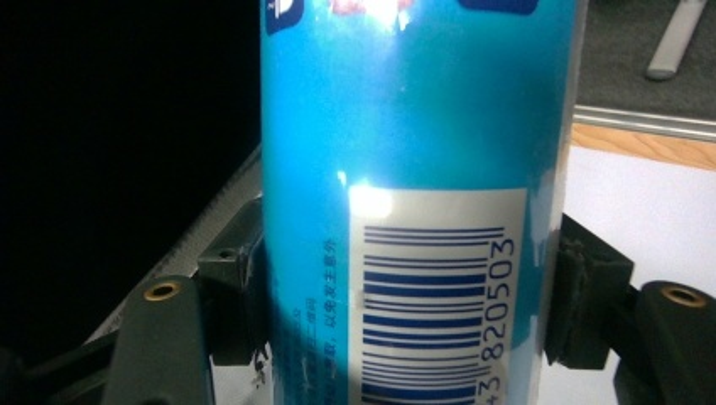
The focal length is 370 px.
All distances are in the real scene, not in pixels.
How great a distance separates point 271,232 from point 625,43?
1.575 meters

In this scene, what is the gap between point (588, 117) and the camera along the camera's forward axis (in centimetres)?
40.3

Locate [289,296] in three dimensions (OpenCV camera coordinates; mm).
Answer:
(-12, 17, 66)

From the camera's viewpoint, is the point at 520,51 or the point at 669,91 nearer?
the point at 520,51

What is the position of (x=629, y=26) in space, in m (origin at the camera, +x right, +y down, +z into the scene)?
(0.943, -0.612, 1.265)

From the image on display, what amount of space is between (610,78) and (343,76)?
1418 mm

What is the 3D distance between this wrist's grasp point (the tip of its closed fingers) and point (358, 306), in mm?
56

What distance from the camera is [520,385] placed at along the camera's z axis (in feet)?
0.219

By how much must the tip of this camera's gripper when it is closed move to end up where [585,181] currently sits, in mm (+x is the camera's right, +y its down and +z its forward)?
(206, -26, 232)

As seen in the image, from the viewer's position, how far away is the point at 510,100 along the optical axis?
0.052 m

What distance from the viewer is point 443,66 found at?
4.9 centimetres

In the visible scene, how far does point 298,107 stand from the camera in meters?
0.057

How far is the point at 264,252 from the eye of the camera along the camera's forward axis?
74 millimetres

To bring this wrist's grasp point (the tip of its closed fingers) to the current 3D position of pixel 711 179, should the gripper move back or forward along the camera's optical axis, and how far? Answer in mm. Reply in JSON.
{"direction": "forward", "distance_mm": 193}

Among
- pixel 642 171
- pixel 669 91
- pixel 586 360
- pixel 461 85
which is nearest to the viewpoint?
pixel 461 85

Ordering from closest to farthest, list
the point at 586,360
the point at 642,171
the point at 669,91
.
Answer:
the point at 586,360
the point at 642,171
the point at 669,91

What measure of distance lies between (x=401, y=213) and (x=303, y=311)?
0.026 metres

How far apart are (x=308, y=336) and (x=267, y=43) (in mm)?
52

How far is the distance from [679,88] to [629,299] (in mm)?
1357

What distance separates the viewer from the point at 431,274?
0.055 m

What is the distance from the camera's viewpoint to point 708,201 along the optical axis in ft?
0.975

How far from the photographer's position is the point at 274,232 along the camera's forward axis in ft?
0.219

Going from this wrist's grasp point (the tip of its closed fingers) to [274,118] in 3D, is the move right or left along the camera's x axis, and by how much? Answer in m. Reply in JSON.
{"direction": "left", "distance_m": 0.023}

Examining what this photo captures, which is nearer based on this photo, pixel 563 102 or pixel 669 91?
pixel 563 102

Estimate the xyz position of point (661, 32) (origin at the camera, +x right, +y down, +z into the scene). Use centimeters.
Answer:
(99.4, -55.5, 119.4)
